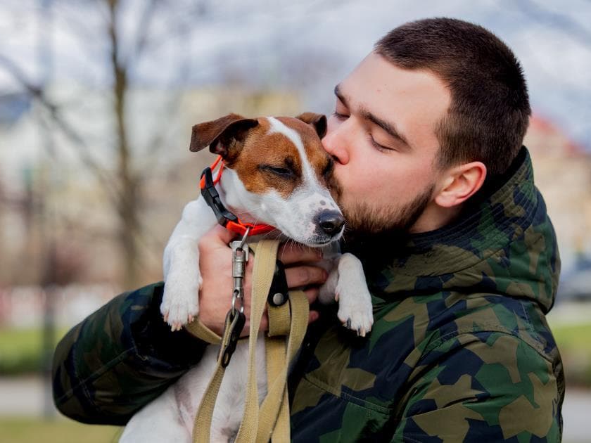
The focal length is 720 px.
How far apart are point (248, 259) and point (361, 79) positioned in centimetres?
75

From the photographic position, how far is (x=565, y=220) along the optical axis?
20.3m

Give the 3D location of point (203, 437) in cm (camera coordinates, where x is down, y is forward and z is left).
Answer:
(70, 233, 30)

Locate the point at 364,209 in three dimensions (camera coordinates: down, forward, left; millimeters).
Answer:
(-44, 2547, -243)

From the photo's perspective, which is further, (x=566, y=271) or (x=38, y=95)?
(x=566, y=271)

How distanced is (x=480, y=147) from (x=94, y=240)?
268 inches

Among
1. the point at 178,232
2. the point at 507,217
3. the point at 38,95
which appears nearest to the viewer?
the point at 507,217

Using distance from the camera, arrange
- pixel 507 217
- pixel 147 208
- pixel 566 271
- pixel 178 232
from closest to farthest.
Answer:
pixel 507 217 < pixel 178 232 < pixel 147 208 < pixel 566 271

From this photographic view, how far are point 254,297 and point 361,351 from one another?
388 millimetres

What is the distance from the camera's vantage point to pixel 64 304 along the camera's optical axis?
2445cm

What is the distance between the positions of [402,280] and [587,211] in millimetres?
15054

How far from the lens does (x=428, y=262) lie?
92.0 inches

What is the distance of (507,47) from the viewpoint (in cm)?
261

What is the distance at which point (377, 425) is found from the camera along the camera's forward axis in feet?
6.90

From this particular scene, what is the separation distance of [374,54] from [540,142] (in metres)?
7.36

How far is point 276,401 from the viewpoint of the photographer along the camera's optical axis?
2304 millimetres

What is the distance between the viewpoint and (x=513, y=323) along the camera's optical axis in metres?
2.09

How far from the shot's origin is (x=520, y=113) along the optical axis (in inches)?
101

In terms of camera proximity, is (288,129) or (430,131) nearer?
(430,131)

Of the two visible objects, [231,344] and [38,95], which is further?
[38,95]

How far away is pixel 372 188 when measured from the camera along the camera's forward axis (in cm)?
249

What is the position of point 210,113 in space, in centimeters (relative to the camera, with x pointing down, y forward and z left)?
(-145, 969, 114)

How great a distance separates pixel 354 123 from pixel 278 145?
688 millimetres
